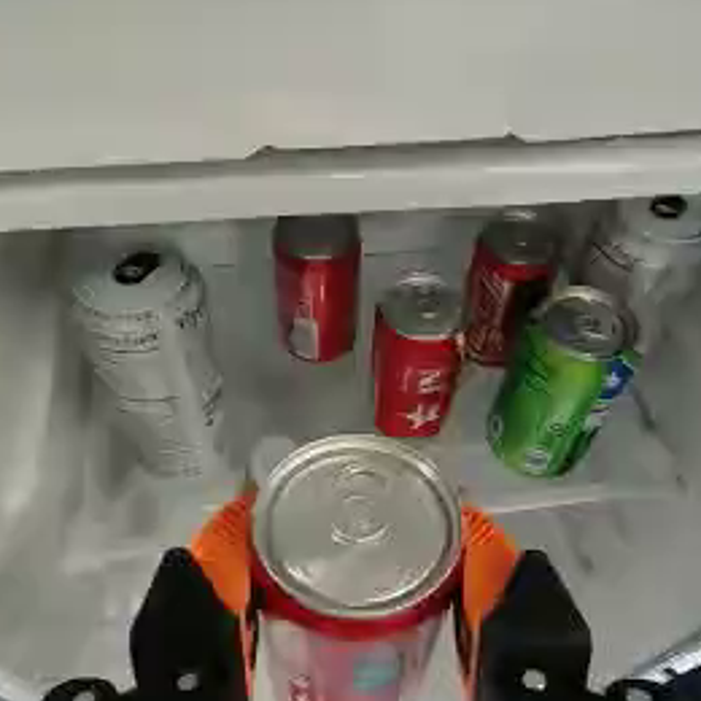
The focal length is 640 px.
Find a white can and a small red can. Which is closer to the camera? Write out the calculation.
White can: pixel (144, 319), depth: about 29.8 cm
Small red can: pixel (359, 516), depth: about 14.0 cm
Depths: 14.0 < 29.8
Closer: small red can
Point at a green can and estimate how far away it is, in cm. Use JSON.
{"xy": [575, 338], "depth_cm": 34.3}
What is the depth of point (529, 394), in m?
0.370
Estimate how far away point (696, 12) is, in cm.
17.2
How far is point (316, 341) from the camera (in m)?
0.450
